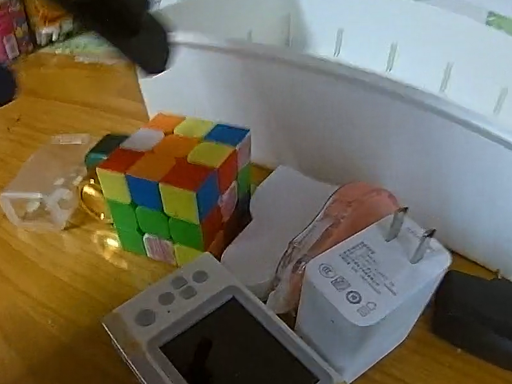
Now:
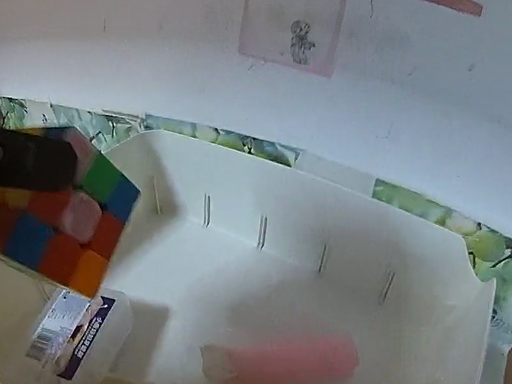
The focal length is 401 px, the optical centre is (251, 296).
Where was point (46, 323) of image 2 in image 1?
hidden
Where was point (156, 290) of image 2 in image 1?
hidden
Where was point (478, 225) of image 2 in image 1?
out of view
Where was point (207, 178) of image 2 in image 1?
[342, 14]
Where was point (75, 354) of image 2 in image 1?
hidden
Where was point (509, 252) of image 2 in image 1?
out of view
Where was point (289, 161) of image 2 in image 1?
out of view
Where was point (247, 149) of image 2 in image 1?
out of view
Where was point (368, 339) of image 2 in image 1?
hidden
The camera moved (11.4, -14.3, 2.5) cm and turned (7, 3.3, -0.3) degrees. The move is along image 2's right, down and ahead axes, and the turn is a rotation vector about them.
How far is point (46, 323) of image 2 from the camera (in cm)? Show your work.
In image 1: hidden, so can't triangulate
Depth ≈ 24.9 cm
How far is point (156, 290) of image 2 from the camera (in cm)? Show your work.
In image 1: hidden, so can't triangulate
Depth ≈ 32.1 cm
